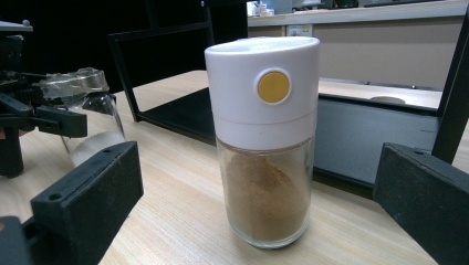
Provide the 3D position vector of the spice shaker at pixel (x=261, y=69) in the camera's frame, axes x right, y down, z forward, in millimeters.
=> 13, -30, 114
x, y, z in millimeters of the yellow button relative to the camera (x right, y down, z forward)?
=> 20, -23, 117
